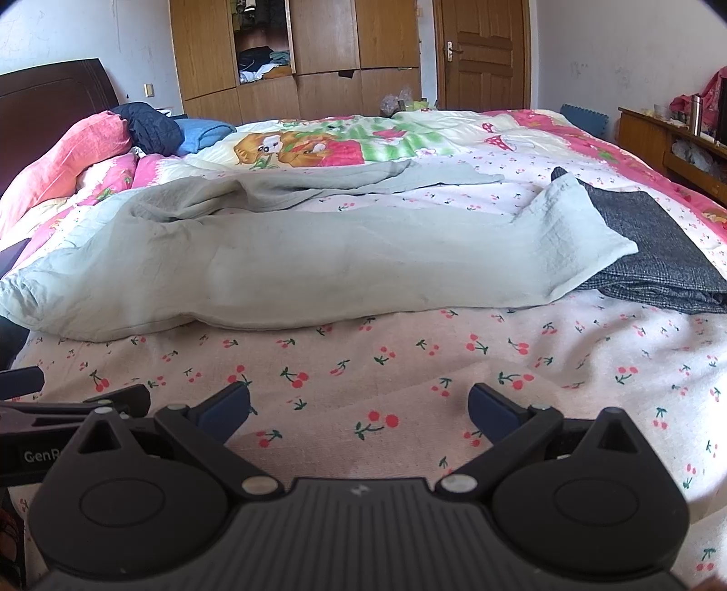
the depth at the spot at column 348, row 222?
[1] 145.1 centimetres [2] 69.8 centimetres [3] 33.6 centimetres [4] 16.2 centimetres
3
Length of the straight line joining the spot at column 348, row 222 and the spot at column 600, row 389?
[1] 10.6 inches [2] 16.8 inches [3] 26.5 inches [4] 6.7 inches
1
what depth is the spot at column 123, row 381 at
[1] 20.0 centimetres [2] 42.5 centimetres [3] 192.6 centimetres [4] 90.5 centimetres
1
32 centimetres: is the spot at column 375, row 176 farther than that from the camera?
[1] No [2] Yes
2
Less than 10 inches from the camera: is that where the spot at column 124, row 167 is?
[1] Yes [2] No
2
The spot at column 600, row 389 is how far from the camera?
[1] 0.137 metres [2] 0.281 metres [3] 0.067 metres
1
